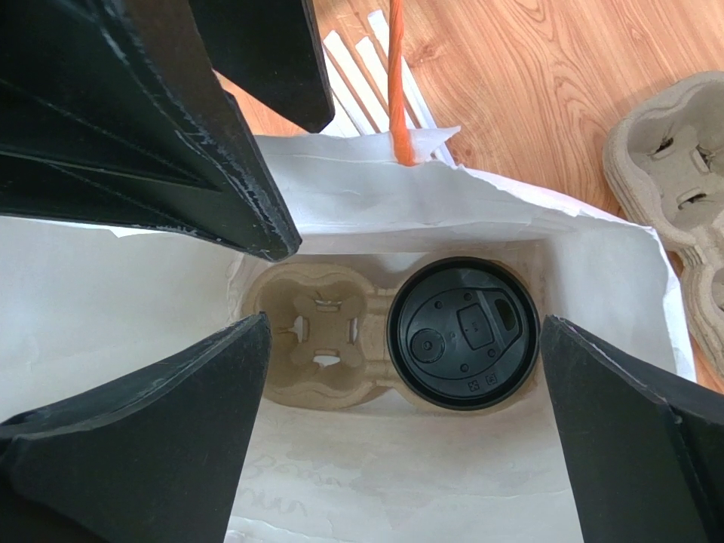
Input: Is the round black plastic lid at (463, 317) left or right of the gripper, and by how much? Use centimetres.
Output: 3.3 cm to the right
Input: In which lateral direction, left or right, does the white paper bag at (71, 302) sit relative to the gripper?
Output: left
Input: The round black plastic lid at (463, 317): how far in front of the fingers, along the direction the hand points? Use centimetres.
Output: 7.3 cm
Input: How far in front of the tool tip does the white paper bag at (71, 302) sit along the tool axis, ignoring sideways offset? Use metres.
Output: 0.037 m
